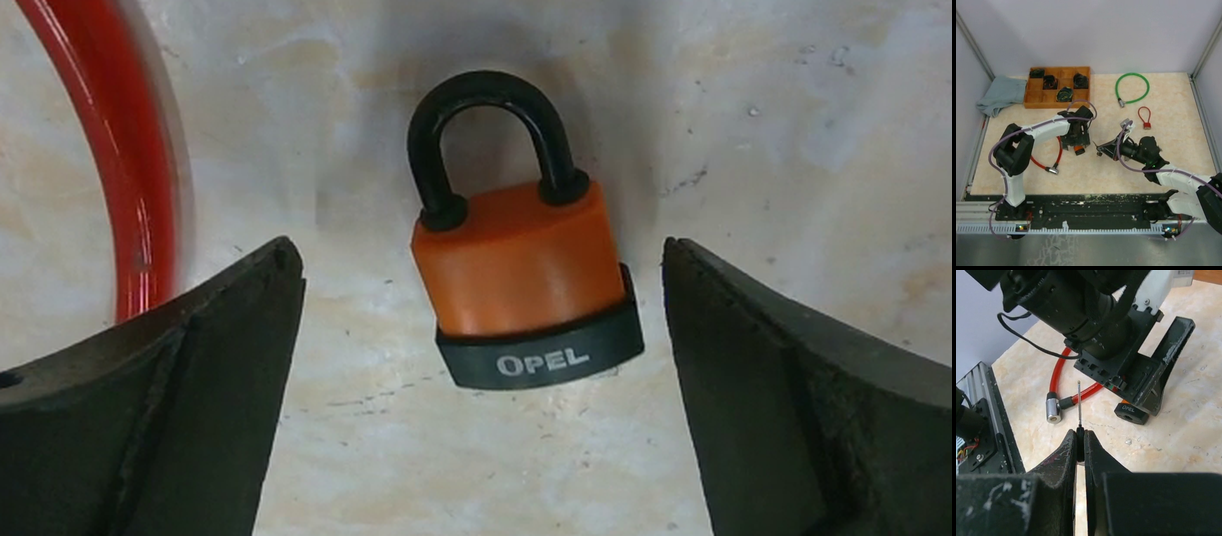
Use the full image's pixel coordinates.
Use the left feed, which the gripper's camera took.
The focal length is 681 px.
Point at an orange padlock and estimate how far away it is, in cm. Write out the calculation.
Pixel: (524, 273)
Opposite edges: (414, 255), (605, 203)
Apparent size = √((605 - 414)² + (255 - 203)²) = 198 px
Real size ≈ 4.1 cm
Depth = focal length × real size / apparent size = 681 × 4.1 / 198 = 14.1 cm
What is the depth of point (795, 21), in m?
0.130
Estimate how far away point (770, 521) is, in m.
0.094
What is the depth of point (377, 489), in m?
0.224
